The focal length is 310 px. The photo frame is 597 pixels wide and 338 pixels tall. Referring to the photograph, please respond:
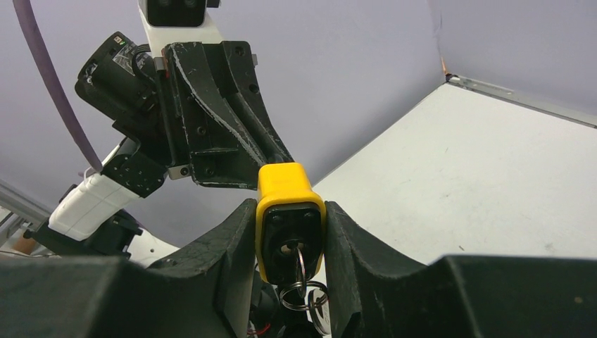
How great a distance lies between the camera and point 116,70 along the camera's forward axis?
0.856ft

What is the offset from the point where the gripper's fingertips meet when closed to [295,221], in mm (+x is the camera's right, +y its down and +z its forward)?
(3, 2, -30)

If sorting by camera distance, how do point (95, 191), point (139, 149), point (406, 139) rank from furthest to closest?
1. point (406, 139)
2. point (95, 191)
3. point (139, 149)

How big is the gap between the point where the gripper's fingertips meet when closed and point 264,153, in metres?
0.05

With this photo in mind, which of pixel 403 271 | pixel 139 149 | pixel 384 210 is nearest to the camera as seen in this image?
pixel 403 271

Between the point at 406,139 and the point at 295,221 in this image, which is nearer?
the point at 295,221

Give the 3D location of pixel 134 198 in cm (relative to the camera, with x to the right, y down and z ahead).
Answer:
(-19.1, 3.5, 35.7)

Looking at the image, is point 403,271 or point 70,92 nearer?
point 403,271

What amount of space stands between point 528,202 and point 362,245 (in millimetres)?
617

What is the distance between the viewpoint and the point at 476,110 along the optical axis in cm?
76.0

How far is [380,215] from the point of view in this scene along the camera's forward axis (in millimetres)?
696

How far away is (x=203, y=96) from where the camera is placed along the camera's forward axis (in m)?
0.19

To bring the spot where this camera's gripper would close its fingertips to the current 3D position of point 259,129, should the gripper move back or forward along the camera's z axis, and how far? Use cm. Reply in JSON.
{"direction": "forward", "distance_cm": 4.3}

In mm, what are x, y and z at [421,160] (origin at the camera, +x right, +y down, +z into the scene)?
(304, -19, 741)

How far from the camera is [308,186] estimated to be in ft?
0.43

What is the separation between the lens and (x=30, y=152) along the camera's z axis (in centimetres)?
59.0

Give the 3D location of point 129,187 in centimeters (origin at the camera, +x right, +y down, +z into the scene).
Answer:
(-18.6, 2.1, 34.0)

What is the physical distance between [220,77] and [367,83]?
2.252 ft

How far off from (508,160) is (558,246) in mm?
202

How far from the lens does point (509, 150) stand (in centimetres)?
64.0

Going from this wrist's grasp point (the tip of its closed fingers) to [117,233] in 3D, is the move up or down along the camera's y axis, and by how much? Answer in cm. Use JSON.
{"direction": "down", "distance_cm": 8.5}

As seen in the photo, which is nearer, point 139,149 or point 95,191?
point 139,149

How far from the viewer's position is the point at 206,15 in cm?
23.4

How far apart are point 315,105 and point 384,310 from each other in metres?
0.77

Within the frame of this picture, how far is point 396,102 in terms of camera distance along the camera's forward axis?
899 mm

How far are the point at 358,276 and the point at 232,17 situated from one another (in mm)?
674

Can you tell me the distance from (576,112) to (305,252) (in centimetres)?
77.7
